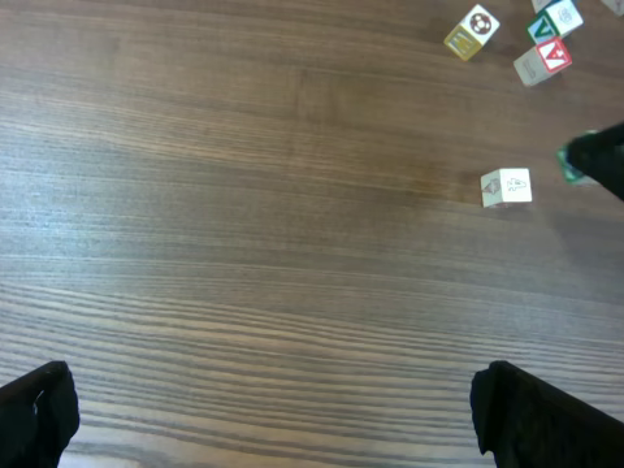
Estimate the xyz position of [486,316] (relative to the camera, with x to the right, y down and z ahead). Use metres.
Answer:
(0.159, 0.075, 0.396)

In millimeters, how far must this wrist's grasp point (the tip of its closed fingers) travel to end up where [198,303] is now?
266

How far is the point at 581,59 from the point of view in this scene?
45.5 centimetres

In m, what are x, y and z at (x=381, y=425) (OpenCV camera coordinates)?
(0.059, 0.164, 0.363)

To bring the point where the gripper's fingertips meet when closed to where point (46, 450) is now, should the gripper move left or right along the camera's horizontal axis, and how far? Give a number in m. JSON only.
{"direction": "left", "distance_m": 0.046}

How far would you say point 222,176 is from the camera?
363 millimetres

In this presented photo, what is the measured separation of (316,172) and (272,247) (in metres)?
0.079

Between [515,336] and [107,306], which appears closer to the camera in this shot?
[107,306]

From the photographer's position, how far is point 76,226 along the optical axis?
1.090 ft

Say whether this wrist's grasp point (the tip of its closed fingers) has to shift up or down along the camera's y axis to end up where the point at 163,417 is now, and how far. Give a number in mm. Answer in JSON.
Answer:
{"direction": "down", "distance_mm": 113}

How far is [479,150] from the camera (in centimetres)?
41.7

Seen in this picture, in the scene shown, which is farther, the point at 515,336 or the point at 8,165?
the point at 515,336

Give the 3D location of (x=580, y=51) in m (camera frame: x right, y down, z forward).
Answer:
(0.278, -0.190, 0.456)

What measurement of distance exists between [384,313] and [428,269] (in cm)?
5.8

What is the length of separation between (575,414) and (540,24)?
18.17 inches

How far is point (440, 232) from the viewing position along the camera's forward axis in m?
0.397

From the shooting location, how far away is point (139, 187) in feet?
1.138

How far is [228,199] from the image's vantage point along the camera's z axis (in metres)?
0.361

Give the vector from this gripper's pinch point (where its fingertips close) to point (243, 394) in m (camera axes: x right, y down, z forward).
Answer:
(-0.049, 0.098, 0.248)

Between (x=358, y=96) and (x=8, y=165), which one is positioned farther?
(x=358, y=96)

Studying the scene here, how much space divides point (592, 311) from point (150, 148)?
436 millimetres

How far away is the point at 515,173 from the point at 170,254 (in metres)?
0.310

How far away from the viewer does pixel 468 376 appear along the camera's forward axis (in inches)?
15.15

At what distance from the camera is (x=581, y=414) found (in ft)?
0.237

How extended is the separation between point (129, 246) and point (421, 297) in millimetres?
257
